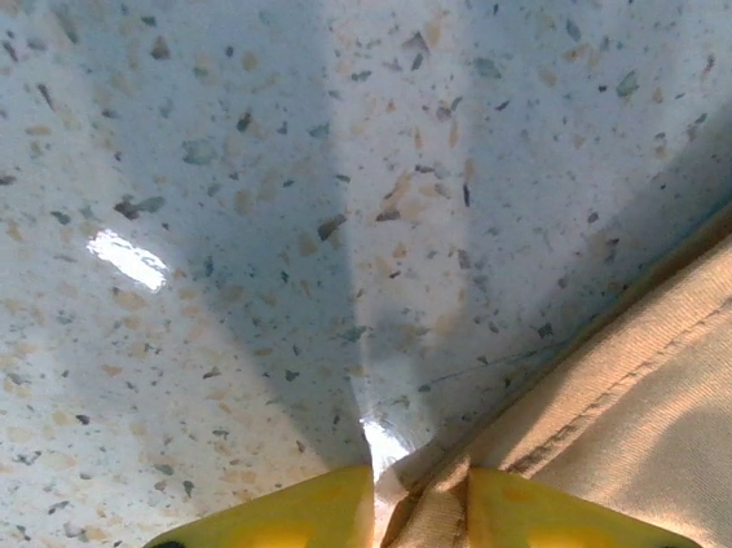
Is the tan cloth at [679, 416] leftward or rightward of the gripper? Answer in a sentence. Pretty sure it's right.
